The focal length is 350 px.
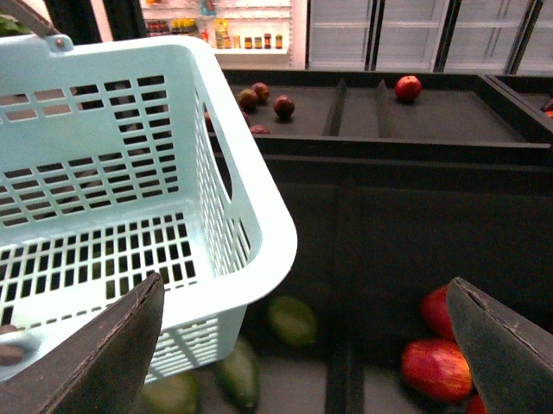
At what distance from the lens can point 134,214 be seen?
0.417 m

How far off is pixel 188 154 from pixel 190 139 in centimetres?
2.0

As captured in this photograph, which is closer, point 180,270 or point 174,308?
point 174,308

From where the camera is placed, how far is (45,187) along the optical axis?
359 millimetres

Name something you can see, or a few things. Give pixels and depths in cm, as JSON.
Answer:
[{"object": "basket", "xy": [251, 216], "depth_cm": 19.3}]

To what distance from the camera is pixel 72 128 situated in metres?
0.331

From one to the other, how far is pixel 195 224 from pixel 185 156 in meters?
0.080

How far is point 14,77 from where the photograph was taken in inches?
11.45

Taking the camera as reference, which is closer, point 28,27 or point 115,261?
point 28,27

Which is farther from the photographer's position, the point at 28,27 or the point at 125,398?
the point at 28,27

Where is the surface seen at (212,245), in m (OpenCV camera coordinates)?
(-0.065, 0.034, 0.343)

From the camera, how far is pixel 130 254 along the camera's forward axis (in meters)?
0.384

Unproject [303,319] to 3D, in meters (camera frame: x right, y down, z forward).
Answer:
(0.038, 0.152, 0.482)

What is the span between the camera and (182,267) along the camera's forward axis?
0.369m

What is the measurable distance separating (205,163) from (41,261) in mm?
227

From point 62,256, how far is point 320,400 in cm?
35.8

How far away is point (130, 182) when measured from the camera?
1.271 ft

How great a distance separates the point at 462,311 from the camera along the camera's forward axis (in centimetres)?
9.3
